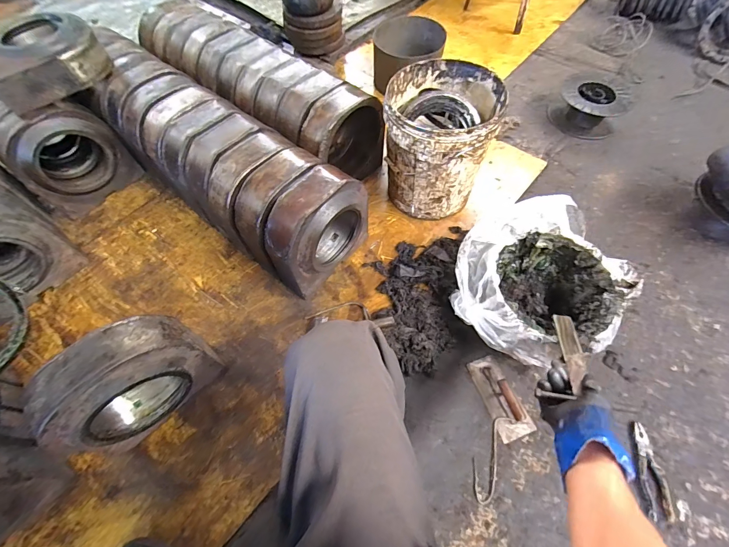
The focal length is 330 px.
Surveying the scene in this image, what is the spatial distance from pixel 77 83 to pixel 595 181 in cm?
171.5

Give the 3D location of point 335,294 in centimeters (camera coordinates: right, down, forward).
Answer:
(-8.5, 6.1, 97.5)

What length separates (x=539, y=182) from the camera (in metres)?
1.172

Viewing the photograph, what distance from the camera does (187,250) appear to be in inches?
41.99

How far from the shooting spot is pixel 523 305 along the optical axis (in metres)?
0.877

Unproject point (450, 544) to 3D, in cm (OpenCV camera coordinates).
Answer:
(17.8, 55.9, 69.0)

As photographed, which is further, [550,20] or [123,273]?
[550,20]

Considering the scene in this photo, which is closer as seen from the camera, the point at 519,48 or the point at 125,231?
the point at 125,231

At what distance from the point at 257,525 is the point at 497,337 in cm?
66.2

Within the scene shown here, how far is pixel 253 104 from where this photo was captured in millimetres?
1021

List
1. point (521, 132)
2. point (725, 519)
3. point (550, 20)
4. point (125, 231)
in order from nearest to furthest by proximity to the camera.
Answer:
point (725, 519) → point (125, 231) → point (521, 132) → point (550, 20)

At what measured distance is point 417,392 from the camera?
0.833 meters

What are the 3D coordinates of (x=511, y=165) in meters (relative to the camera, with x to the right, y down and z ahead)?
(0.530, -0.392, 1.208)

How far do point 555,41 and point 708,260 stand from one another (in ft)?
4.162

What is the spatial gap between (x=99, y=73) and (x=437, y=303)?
4.136ft

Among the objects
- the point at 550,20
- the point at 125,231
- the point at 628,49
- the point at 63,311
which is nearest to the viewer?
the point at 63,311

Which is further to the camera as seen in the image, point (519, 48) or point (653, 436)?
point (519, 48)

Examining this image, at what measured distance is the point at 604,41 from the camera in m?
1.589

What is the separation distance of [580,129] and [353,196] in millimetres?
1082

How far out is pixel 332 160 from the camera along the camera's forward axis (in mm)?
1192

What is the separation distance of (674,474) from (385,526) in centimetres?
79.9

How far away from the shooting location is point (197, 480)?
2.431 feet

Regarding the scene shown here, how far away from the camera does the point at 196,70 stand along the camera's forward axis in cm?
116.1
